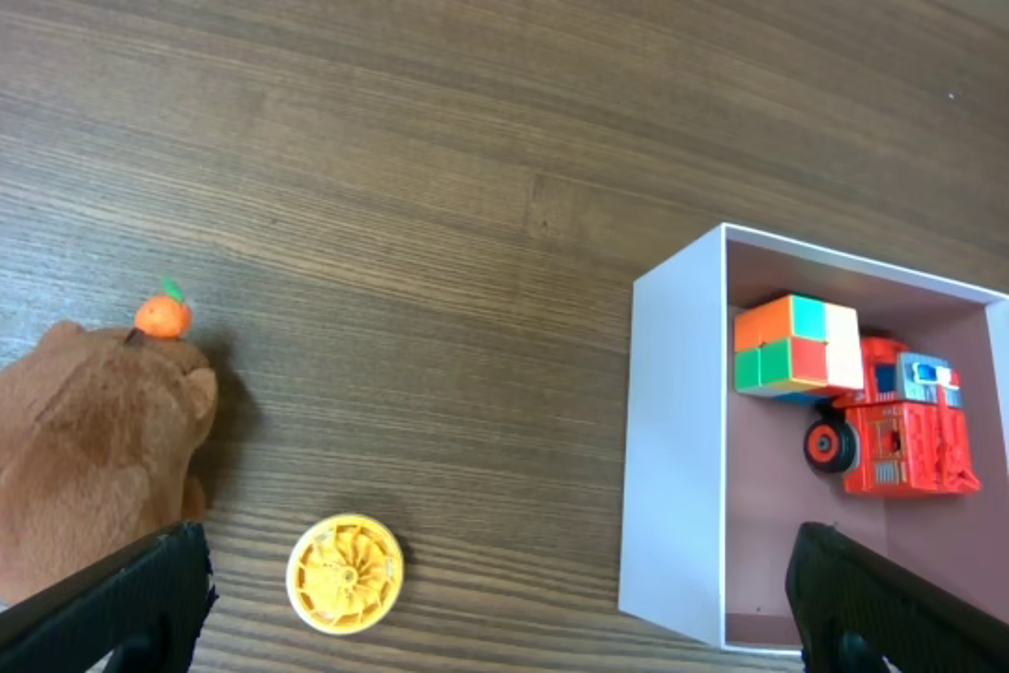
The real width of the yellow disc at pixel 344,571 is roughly 5 centimeters.
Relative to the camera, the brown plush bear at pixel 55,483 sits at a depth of 20 centimeters.
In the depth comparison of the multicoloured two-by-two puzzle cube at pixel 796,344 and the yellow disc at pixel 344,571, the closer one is the yellow disc.
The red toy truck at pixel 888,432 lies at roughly 34 centimeters from the camera.
